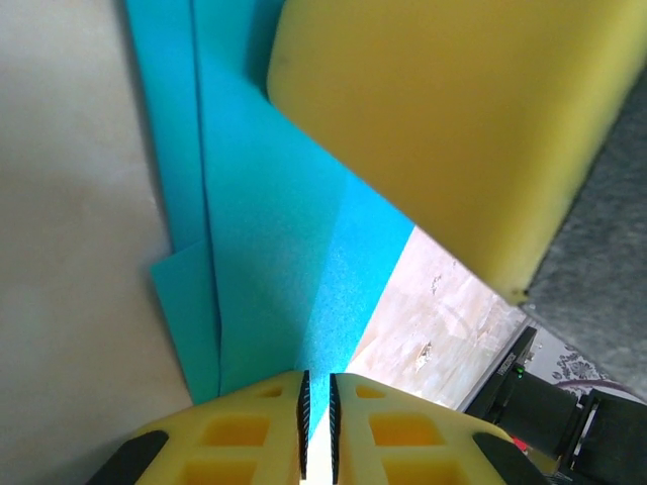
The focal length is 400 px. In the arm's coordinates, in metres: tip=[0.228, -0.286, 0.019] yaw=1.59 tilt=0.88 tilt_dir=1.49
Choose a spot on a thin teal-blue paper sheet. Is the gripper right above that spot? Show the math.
Thin teal-blue paper sheet: pixel (264, 263)
Spot straight below the gripper: (304, 380)
Gap right in the picture ~ -0.009 m
Gap up in the picture ~ 0.037 m
Picture right, in the arm's axes = (cos(yaw), sin(yaw)) = (cos(1.59), sin(1.59)) = (-0.019, 1.000)
Picture up, in the arm's axes = (-sin(yaw), cos(yaw)) = (-1.000, -0.019)
Move = gap right * picture right + gap up * picture up = -0.009 * (-0.019, 1.000) + 0.037 * (-1.000, -0.019) = (-0.037, -0.010) m
Target = tip + move = (0.228, -0.286) + (-0.037, -0.010) = (0.191, -0.296) m
Distance to move = sqrt((-0.037)**2 + (-0.010)**2) = 0.038 m
Lined up (within 0.02 m)? 0.038 >= 0.02, so no
